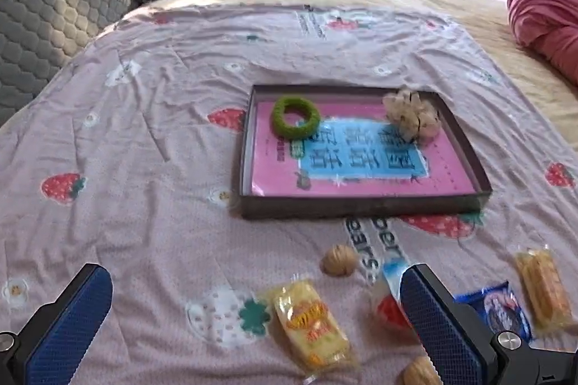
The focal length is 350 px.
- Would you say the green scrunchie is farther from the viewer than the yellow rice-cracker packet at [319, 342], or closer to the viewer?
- Farther
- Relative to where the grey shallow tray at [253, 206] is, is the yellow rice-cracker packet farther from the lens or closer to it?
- Closer
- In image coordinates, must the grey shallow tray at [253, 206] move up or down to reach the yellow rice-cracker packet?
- Down
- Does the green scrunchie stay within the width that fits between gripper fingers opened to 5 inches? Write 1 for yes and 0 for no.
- 1
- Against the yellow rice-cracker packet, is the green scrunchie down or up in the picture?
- Up
